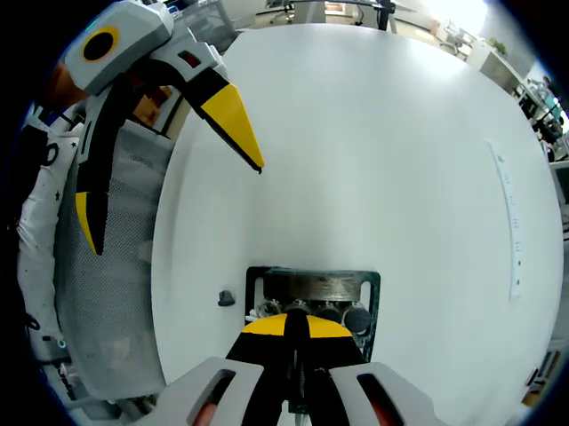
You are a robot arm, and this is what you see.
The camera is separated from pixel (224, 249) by 21 cm.
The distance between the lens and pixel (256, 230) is 20 cm.
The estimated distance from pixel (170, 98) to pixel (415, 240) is 188 cm.
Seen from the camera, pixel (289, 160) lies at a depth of 22 cm.
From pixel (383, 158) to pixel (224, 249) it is 22 cm.
